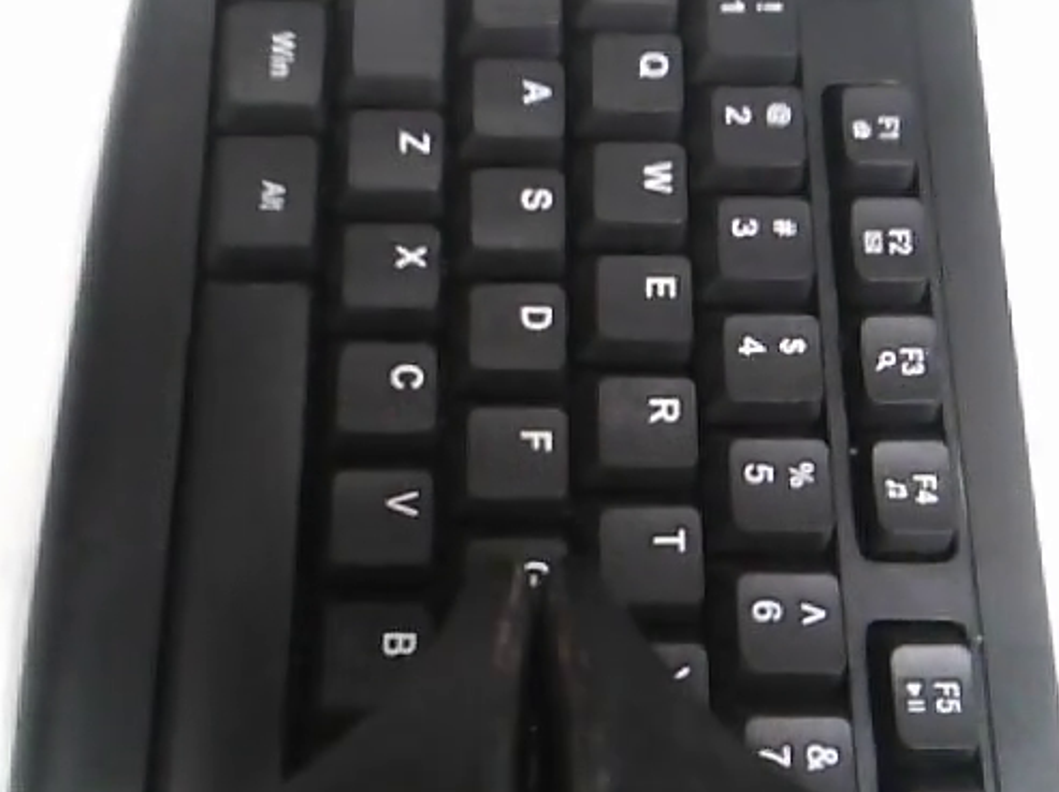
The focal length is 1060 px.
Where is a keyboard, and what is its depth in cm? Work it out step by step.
Position in the image: (531, 243)
Endpoints: (59, 437), (1023, 437)
Size in pixels = 1023 - 59 = 964 px
True size ≈ 14.3 cm
Distance from the camera = focal length * true size / size in pixels = 1060 * 14.3 / 964 = 15.7 cm
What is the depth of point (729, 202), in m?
0.163
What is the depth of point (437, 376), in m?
0.155
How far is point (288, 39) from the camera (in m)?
0.169
